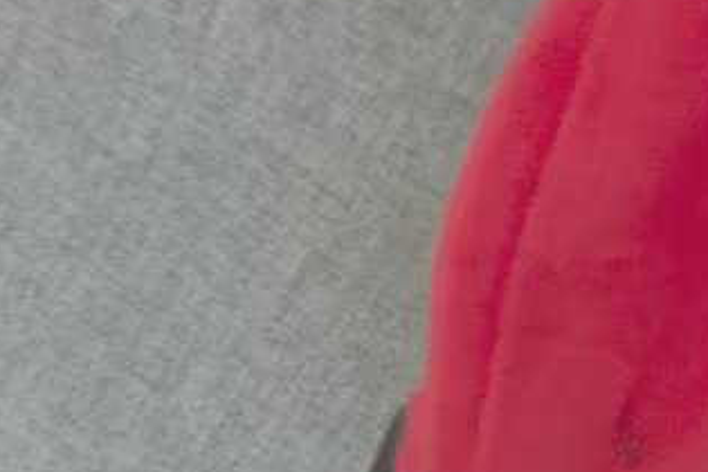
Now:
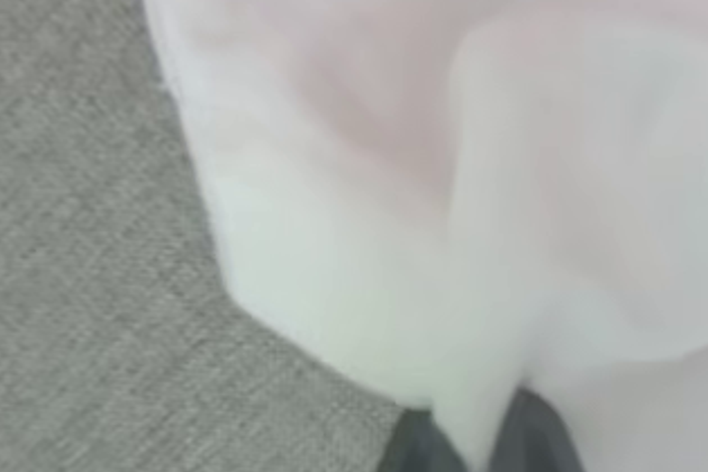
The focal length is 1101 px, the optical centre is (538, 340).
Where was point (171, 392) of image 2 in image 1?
out of view
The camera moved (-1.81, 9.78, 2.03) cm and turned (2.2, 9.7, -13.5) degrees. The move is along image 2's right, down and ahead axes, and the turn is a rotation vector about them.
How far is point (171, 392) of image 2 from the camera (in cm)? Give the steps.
Match in image 1: out of view, so can't triangulate
Depth by eye ≈ 15.7 cm
